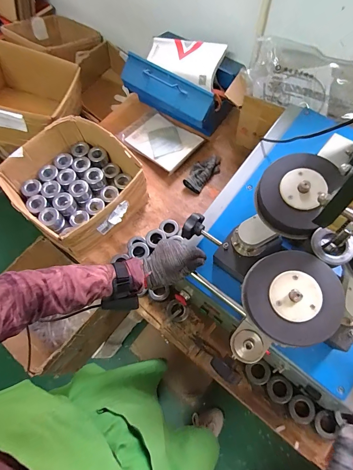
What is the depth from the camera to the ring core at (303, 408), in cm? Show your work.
Opposite edges: (301, 394), (301, 424)
Real span across the line of sight ≈ 7.3 cm
Span in the image = 424 - 394 = 30 px
Focal length ≈ 280 px
Depth = focal length × real span / span in the image = 280 × 7.3 / 30 = 68.1 cm
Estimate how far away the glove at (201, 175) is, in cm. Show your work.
Opposite edges: (217, 156), (187, 188)
Real span across the line of sight ≈ 15.4 cm
Span in the image = √((217 - 187)² + (188 - 156)²) = 44 px
Depth = focal length × real span / span in the image = 280 × 15.4 / 44 = 98.0 cm
